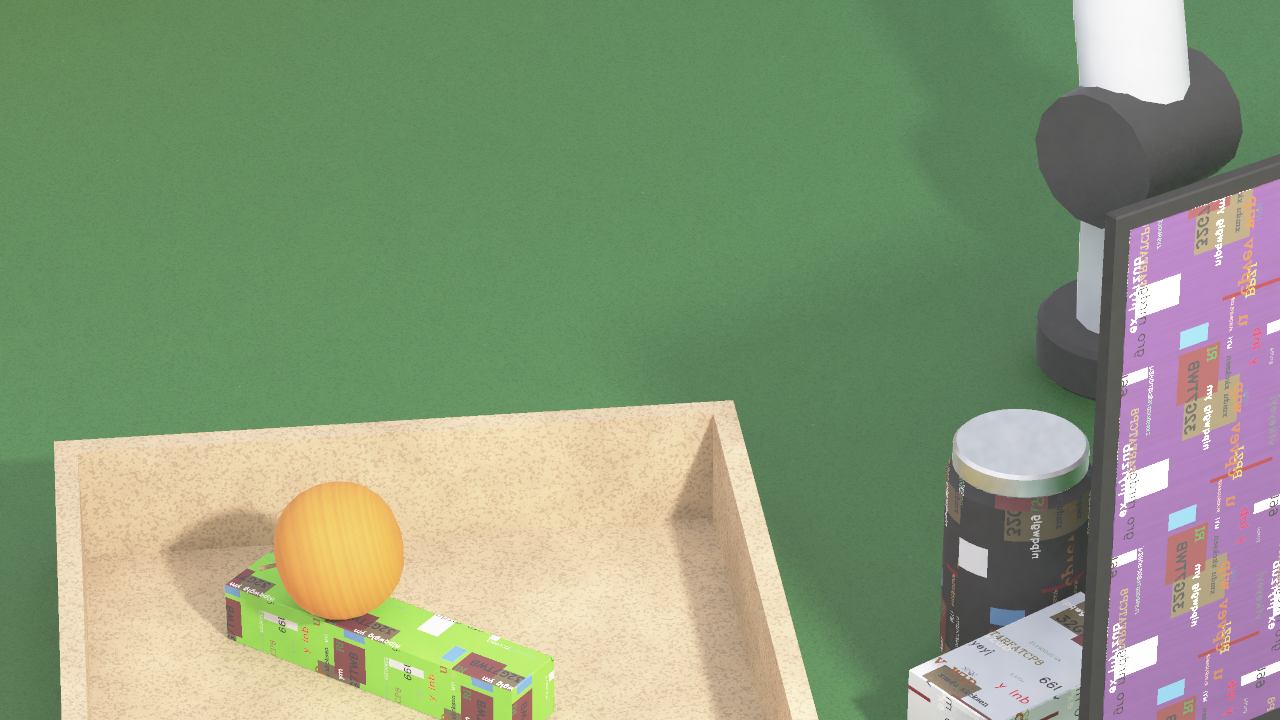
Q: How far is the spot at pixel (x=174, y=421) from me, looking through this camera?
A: Approx. 3.01 metres.
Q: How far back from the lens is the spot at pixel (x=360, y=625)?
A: Approx. 2.73 metres.
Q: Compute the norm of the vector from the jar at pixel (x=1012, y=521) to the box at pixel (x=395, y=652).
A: Approx. 0.35 metres.
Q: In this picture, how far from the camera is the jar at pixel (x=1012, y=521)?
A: Approx. 2.69 metres.
